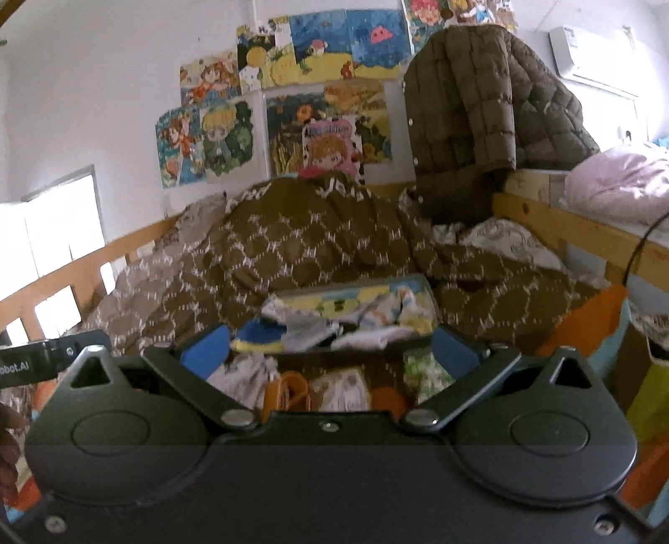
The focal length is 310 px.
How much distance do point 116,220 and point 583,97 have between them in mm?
2552

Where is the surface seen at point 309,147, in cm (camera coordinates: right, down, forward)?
(-13.5, -52.4, 123.7)

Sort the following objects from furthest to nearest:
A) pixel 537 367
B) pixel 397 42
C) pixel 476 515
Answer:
pixel 397 42, pixel 537 367, pixel 476 515

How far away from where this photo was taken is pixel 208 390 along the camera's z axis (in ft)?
0.220

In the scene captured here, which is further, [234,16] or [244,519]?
[234,16]

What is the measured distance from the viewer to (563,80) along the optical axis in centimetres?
109.3

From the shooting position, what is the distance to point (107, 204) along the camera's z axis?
1.196 metres

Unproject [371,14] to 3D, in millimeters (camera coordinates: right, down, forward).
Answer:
(142, -1206, 1094)

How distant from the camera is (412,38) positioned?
3.722 feet

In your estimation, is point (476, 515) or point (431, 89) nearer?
point (476, 515)

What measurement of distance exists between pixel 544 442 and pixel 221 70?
5.034ft

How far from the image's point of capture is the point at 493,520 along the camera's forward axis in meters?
0.033

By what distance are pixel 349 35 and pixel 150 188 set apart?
3.753 ft

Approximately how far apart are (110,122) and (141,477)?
171.9cm

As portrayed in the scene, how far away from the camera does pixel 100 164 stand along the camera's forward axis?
3.760ft

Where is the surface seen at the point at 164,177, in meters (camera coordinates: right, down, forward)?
(-0.798, -0.426, 1.206)

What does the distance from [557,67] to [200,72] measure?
5.816ft

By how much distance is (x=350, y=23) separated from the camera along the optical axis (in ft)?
3.618

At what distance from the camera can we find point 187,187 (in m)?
1.227

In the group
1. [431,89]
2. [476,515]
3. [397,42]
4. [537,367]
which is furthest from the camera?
[397,42]

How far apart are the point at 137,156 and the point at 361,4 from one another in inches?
50.26

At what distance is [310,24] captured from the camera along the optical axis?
1091mm

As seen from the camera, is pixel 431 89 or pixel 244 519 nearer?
pixel 244 519
